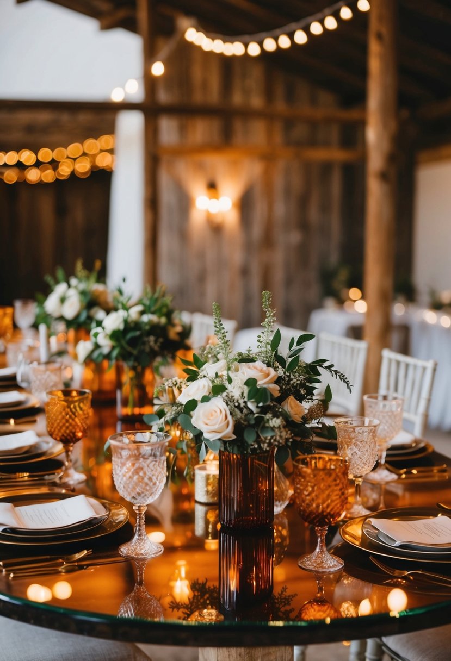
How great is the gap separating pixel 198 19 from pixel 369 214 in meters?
3.71

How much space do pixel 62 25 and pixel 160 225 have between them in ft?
7.20

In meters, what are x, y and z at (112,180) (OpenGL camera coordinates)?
(-1.16, 1.55, -7.41)

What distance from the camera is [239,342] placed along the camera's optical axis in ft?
16.7

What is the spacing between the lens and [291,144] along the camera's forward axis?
7.95 metres

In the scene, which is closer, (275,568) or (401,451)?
(275,568)

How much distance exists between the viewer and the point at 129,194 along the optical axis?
711 cm

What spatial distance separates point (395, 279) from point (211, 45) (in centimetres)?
349

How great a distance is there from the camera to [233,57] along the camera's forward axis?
7699 millimetres

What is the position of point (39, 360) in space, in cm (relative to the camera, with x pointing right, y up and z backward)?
(-66, -11, -256)

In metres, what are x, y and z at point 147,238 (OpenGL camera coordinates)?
(-0.65, 0.76, -5.98)

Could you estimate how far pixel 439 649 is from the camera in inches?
60.0

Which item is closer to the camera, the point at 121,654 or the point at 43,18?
the point at 121,654

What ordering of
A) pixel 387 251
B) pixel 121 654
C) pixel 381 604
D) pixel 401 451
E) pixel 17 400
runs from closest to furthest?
1. pixel 381 604
2. pixel 121 654
3. pixel 401 451
4. pixel 17 400
5. pixel 387 251

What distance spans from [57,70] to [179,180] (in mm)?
1620

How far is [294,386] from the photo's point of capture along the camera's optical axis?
128 cm

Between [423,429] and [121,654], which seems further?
[423,429]

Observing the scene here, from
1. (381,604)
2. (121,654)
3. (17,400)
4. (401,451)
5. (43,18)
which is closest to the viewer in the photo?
(381,604)

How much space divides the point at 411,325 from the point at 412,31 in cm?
256

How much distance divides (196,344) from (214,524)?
2030 mm

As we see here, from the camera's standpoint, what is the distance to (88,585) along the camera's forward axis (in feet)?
3.68

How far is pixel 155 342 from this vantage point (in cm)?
219

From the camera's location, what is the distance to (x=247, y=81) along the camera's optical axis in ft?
25.6
